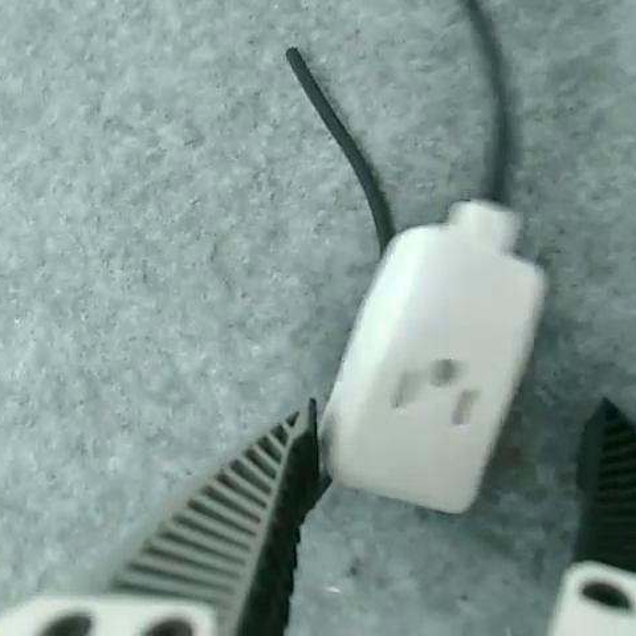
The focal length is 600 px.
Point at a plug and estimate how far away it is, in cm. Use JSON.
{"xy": [443, 334], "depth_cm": 10.7}
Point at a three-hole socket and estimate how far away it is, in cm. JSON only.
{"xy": [443, 371], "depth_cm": 10.7}
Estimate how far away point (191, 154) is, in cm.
16.0
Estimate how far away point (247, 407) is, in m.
0.145
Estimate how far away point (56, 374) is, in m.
0.165
